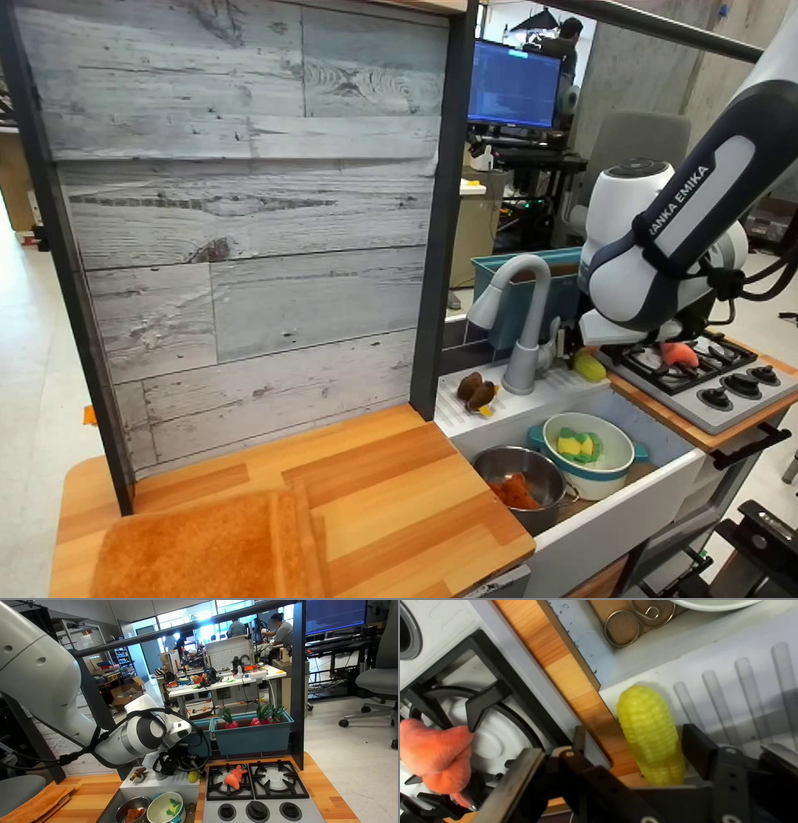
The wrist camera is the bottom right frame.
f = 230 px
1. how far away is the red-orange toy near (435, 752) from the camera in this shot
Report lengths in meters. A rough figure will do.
About 0.15 meters from the camera.
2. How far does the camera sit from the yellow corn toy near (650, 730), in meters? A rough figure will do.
Somewhere near 0.15 meters.
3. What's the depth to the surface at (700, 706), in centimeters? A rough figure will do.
Around 15 centimeters.
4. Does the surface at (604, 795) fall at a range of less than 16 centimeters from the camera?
yep
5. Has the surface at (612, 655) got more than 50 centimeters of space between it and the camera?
nope
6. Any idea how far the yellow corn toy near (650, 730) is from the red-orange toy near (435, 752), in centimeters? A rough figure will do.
Straight line: 14 centimeters.
